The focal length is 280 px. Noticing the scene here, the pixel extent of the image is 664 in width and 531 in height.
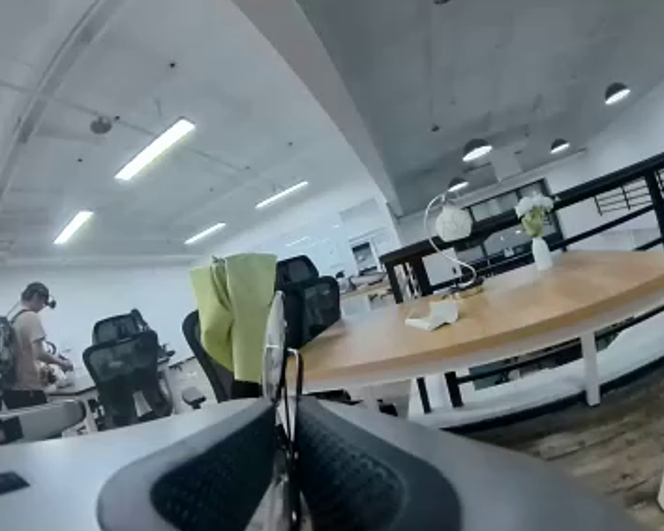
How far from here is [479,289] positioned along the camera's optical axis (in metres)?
1.049

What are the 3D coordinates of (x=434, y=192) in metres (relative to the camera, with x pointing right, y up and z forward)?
(2.507, 1.757, 6.663)

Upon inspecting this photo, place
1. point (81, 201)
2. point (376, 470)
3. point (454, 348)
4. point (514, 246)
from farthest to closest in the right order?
1. point (514, 246)
2. point (81, 201)
3. point (454, 348)
4. point (376, 470)

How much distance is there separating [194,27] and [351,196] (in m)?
4.554

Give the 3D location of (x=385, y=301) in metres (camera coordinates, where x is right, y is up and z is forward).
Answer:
(1.111, -0.735, 5.831)

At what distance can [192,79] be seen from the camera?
274.9 cm

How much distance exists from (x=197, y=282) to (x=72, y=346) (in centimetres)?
534.5

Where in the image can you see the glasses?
(284, 483)

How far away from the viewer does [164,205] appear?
204.36 inches

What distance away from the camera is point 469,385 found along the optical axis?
1647 millimetres

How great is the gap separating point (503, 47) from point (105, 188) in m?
6.736

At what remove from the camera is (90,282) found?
14.610 feet

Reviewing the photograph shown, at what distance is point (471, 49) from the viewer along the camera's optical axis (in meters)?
3.249

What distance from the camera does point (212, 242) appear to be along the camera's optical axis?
644.4 centimetres

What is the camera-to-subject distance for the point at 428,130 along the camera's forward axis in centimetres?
517.6

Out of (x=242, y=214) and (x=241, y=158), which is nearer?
(x=241, y=158)

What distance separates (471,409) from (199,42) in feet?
12.786

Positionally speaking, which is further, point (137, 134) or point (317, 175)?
point (317, 175)
